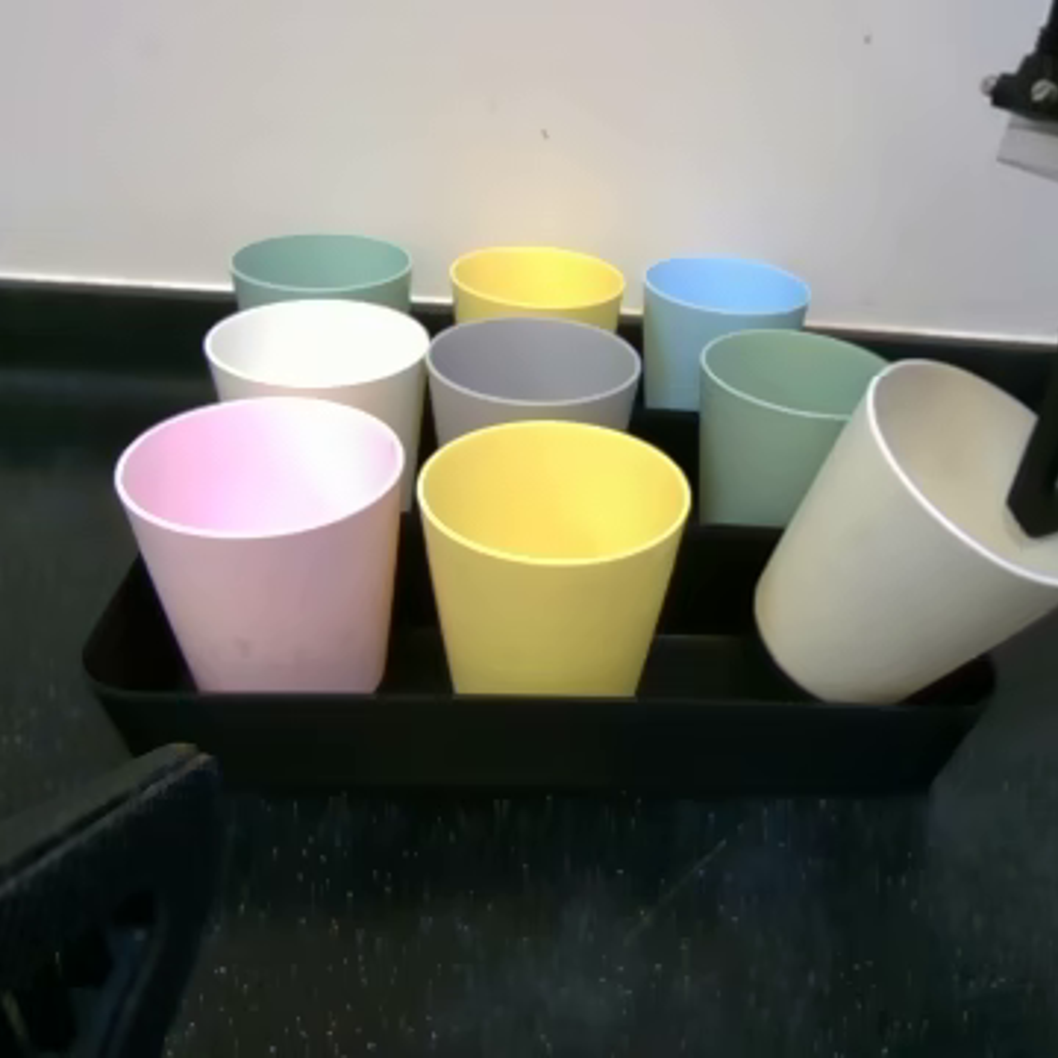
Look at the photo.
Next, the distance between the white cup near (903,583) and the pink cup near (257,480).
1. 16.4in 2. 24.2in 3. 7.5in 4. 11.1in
3. 7.5in
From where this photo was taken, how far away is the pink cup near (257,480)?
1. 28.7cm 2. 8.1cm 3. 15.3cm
1. 28.7cm
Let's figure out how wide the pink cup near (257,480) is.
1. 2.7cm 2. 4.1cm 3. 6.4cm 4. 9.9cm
3. 6.4cm
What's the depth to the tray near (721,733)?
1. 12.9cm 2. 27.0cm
2. 27.0cm
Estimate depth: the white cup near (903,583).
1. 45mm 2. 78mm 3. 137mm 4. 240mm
4. 240mm
